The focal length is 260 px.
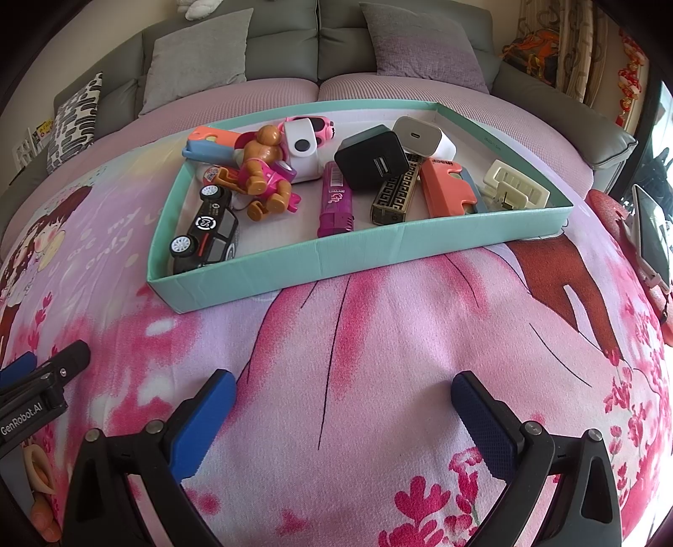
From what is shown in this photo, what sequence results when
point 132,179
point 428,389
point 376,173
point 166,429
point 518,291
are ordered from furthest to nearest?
1. point 132,179
2. point 376,173
3. point 518,291
4. point 428,389
5. point 166,429

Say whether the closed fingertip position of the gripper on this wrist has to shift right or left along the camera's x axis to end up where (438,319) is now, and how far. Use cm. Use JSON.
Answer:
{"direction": "right", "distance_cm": 4.6}

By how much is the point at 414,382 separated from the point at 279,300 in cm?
7.5

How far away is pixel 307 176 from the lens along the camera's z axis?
168 millimetres

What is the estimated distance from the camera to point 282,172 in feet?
0.488

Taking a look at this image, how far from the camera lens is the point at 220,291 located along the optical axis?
117mm

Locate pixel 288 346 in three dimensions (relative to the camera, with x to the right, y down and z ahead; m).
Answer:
(-0.024, 0.022, 0.114)

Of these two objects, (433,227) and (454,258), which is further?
(454,258)

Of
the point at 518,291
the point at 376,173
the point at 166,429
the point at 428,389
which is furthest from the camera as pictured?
the point at 376,173

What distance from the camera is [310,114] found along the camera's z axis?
0.241m

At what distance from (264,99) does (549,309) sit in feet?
1.866

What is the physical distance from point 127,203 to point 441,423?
32.6cm

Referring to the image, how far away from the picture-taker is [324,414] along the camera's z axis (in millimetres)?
97

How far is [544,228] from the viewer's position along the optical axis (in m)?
0.142

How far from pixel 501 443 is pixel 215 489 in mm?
109

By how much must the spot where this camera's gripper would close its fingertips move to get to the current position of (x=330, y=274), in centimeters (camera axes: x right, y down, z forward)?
(-0.6, -4.8, 0.0)

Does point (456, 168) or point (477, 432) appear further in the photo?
point (456, 168)

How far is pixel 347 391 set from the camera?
102 millimetres

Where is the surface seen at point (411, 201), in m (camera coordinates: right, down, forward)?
(0.046, -0.063, 0.157)

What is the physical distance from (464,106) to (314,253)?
1.800 feet

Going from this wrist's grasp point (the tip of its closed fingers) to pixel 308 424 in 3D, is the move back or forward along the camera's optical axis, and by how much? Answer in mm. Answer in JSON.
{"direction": "back", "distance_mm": 35}

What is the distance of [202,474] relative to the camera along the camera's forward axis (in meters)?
0.079

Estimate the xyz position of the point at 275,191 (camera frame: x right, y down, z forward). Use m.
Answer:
(-0.039, -0.063, 0.143)

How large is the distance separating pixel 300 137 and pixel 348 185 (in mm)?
46

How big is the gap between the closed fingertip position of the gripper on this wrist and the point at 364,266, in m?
0.054

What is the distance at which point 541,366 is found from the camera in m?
0.102
